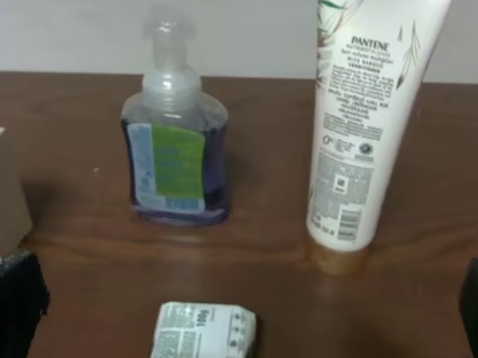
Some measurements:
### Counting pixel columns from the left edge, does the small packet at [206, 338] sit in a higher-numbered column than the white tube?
no

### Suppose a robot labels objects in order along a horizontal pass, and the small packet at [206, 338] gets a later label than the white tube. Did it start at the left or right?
right

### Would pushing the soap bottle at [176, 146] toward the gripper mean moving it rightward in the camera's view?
yes

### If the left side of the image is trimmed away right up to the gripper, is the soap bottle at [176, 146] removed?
yes

